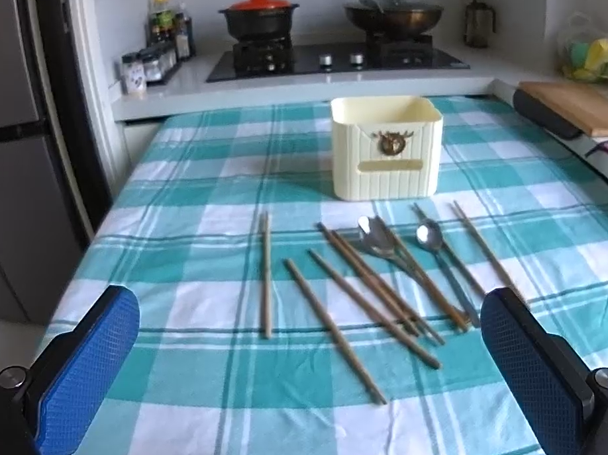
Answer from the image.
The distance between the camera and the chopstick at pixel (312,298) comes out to 45 cm.
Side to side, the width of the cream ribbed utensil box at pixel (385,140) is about 16 cm.
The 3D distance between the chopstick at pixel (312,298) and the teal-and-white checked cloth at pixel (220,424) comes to 18 cm.
